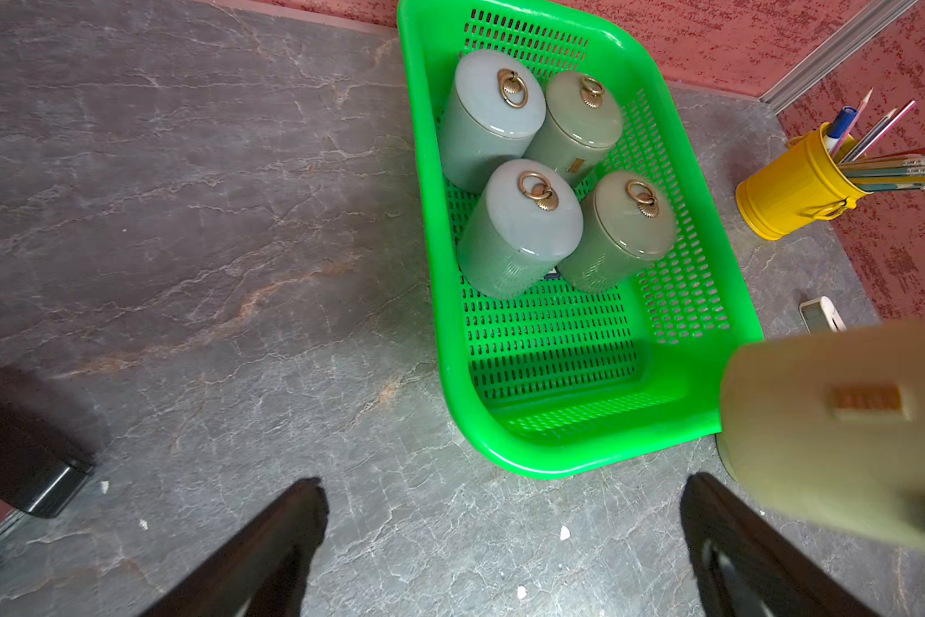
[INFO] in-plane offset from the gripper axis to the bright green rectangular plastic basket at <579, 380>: right 70mm, then down 137mm
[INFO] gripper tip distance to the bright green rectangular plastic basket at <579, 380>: 253mm
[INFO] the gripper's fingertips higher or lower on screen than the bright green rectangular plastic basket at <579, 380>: lower
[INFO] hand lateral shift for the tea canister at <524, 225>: right 15mm
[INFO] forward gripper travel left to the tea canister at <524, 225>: 185mm
